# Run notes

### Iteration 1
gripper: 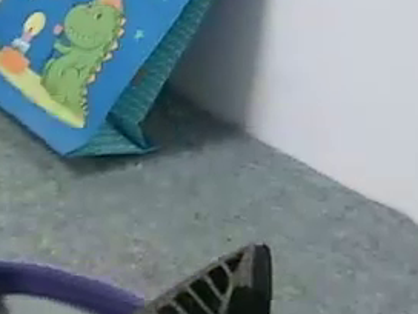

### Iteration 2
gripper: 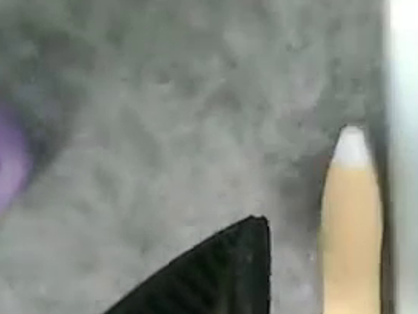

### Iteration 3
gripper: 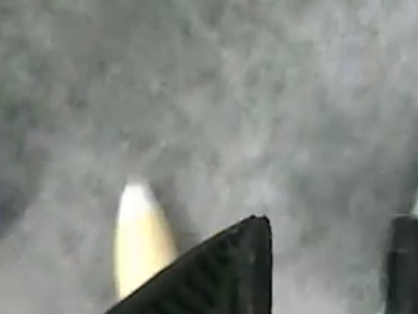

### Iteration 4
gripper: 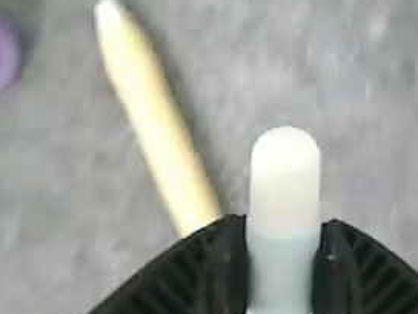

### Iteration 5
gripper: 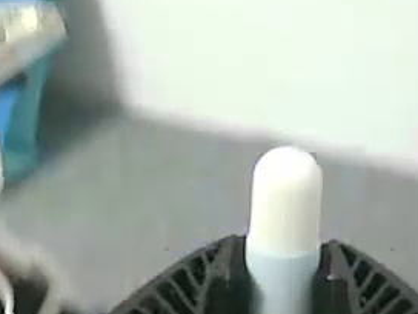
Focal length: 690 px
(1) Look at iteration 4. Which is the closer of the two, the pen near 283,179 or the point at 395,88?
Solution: The pen near 283,179.
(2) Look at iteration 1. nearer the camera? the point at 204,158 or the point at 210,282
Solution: The point at 210,282.
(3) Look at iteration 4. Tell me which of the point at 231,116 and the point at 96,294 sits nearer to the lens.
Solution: The point at 231,116.
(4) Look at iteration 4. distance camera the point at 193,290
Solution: 11.2cm.
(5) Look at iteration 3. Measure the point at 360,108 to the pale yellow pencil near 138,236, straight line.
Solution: 4.8cm.
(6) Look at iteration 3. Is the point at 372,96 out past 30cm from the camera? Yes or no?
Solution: No.
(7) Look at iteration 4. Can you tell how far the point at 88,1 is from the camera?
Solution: 18.2cm.
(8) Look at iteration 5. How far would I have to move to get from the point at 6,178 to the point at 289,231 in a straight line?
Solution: 60.5cm.
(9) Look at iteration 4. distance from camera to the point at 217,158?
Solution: 19.6cm.
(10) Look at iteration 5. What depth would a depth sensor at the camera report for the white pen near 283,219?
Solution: 12.1cm.
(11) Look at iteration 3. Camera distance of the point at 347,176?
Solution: 13.5cm.
